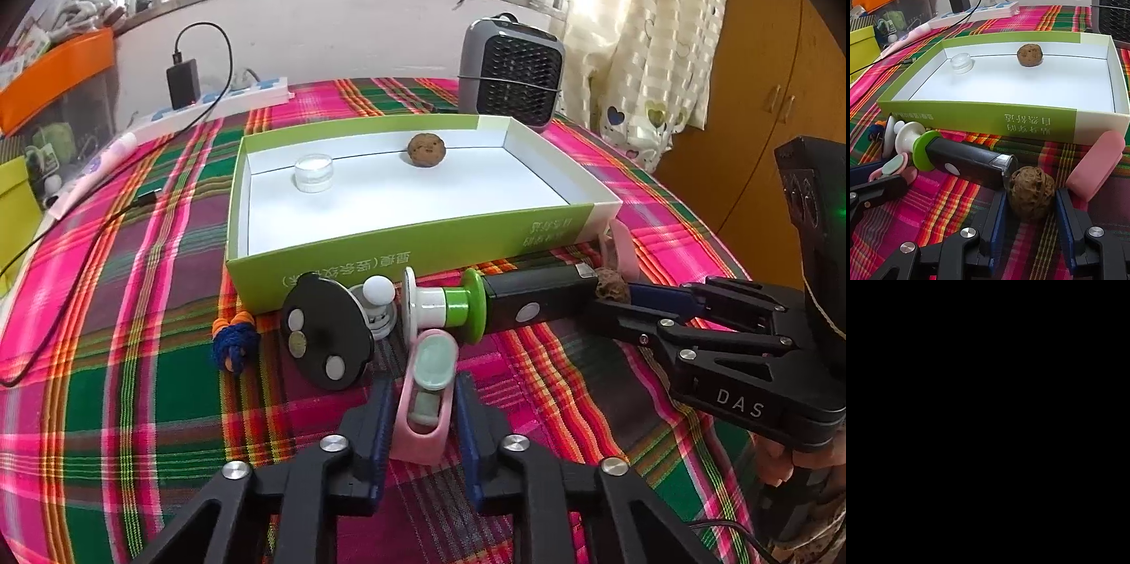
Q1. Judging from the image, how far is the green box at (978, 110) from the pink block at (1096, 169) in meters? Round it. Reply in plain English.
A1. About 0.09 m, straight-line.

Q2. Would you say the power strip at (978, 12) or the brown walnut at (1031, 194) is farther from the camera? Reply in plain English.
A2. That's the power strip.

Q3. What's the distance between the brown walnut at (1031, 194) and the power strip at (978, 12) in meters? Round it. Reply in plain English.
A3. ~0.46 m

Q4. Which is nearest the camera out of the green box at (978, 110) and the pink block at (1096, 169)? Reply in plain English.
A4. It's the pink block.

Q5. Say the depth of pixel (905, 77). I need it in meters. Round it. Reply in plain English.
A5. Depth: 0.24 m.

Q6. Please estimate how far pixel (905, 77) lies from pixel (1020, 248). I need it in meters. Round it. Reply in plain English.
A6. That's roughly 0.23 m.

